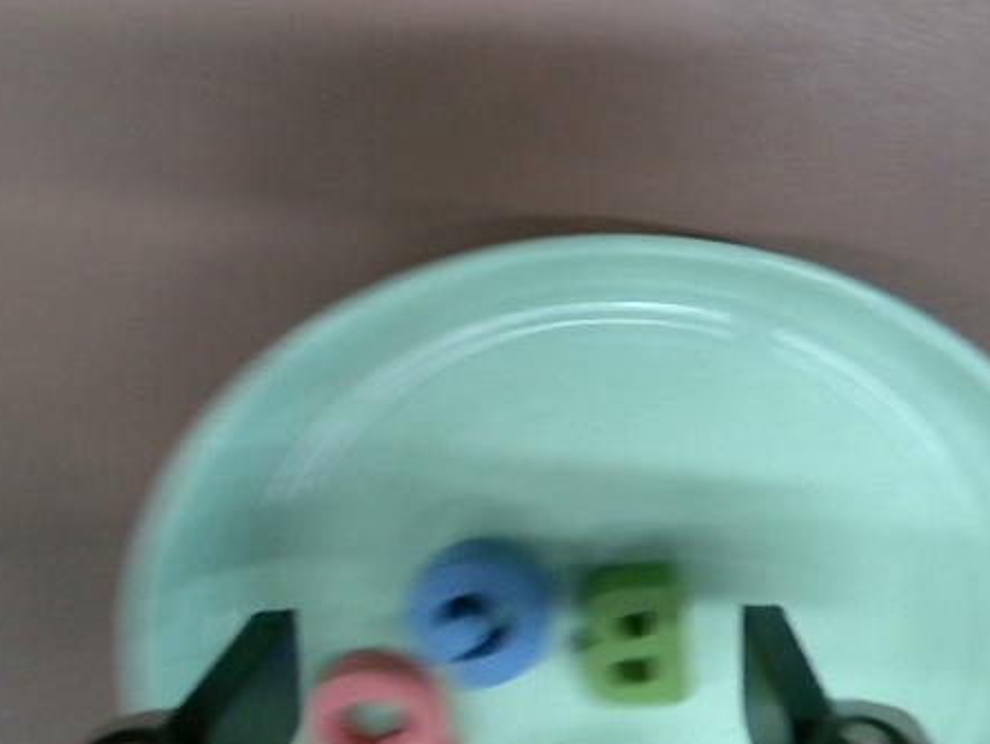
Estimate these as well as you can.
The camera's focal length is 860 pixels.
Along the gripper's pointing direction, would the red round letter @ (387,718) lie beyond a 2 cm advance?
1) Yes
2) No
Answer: 1
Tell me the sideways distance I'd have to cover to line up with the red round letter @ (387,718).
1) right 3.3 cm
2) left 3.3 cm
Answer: 2
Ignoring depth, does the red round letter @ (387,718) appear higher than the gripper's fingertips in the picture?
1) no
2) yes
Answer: 1
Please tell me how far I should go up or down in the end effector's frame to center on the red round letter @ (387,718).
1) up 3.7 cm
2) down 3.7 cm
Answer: 2
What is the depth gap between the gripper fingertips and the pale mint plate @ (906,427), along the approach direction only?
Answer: 0.7 cm.
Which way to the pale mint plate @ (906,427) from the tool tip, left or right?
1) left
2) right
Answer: 2
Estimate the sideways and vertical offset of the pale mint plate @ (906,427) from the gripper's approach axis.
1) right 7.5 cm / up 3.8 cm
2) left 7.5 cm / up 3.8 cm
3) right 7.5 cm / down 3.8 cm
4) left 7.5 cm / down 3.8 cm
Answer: 1
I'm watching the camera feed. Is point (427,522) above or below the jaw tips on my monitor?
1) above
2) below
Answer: 1
